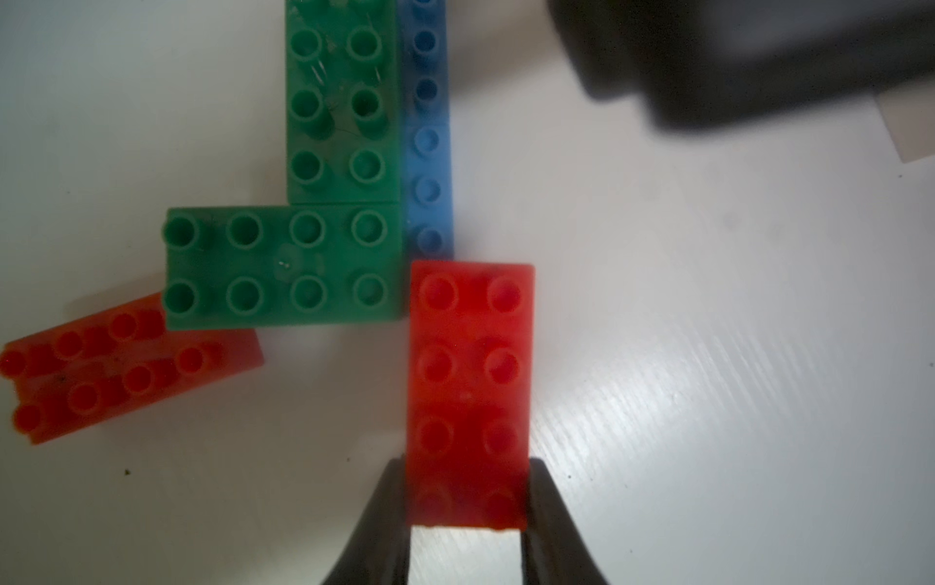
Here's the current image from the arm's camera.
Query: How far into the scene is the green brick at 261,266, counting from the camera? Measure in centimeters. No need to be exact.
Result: I'd say 9 cm.
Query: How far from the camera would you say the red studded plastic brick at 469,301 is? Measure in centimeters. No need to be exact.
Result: I'd say 8 cm.
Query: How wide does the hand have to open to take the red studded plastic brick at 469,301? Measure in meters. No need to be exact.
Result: 0.03 m
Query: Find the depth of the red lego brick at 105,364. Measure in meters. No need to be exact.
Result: The red lego brick at 105,364 sits about 0.10 m away.
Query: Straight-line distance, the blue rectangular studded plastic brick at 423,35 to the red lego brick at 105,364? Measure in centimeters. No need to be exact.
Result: 14 cm or so.
